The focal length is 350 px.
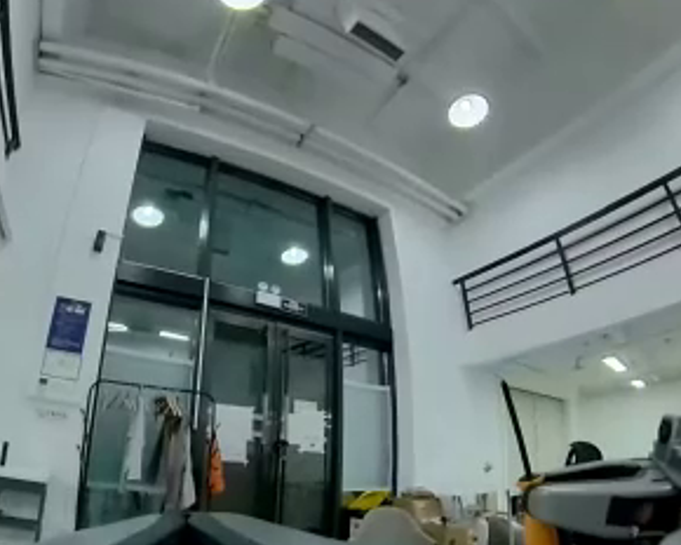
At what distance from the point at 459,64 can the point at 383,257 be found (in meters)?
2.754

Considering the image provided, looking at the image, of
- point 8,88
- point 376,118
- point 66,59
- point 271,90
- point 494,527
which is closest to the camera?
point 8,88

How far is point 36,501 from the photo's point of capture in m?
1.395

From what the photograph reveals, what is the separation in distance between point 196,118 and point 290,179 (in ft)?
4.692

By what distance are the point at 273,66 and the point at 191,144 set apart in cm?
155.5

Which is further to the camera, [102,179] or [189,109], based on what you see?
[189,109]

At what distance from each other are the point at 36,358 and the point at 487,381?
5.879m

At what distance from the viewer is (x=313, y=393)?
3726 millimetres

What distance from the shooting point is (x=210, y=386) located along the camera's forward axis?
2.963m

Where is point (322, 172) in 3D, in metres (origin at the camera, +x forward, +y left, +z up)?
(4.884, 0.188, 1.316)

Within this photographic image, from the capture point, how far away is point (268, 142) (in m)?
4.516

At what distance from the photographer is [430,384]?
15.082 feet

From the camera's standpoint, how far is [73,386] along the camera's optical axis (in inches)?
77.06

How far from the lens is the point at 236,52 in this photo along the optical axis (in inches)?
164.42

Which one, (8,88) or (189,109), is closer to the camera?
(8,88)

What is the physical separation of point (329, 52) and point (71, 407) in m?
4.387

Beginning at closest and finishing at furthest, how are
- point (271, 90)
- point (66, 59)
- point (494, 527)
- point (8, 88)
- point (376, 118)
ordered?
point (8, 88) < point (66, 59) < point (494, 527) < point (271, 90) < point (376, 118)

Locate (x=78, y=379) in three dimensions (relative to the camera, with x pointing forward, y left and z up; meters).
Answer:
(2.002, 1.850, -0.751)

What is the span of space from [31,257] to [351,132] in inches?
179.98

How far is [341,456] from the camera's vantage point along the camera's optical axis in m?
3.577

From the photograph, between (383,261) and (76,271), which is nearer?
(76,271)

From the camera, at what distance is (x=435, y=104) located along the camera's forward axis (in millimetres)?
5318

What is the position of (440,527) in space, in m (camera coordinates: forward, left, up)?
(3.058, -1.140, -2.296)
